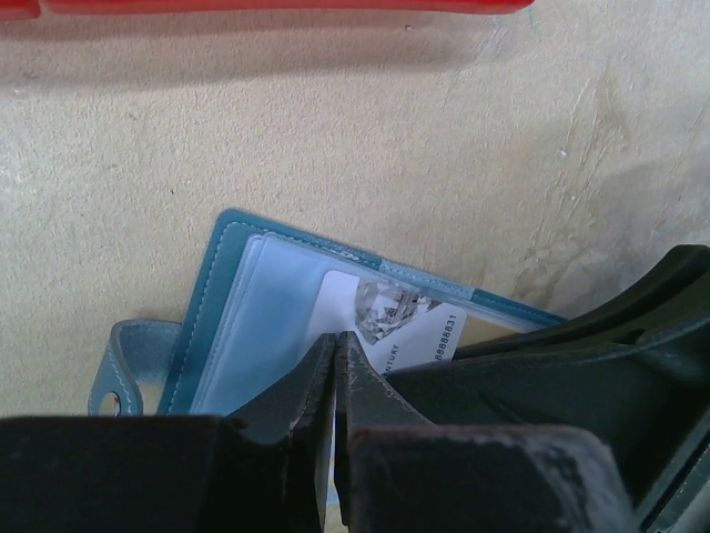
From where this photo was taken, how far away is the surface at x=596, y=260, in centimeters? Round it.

19 centimeters, roughly.

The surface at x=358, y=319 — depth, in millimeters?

155 millimeters, roughly.

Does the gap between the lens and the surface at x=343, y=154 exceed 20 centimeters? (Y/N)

N.

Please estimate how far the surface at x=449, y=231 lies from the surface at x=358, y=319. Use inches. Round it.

About 2 inches.

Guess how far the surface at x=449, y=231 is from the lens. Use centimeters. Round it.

It's roughly 16 centimeters from the lens.

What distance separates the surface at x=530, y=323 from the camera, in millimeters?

It's roughly 185 millimeters from the lens.

